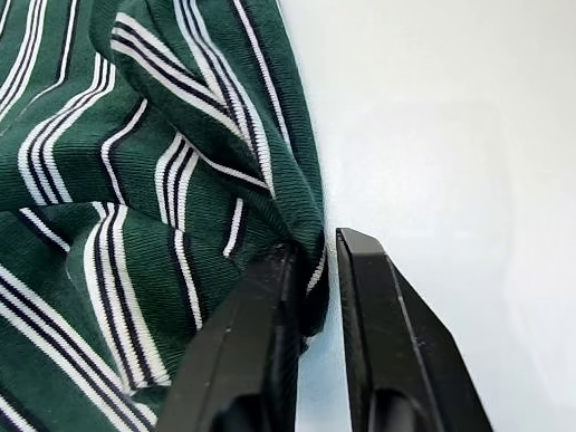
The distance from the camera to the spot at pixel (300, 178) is 0.096 metres.
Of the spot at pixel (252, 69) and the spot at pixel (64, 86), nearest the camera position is the spot at pixel (252, 69).
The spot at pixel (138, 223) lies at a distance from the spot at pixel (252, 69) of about 0.064 metres.
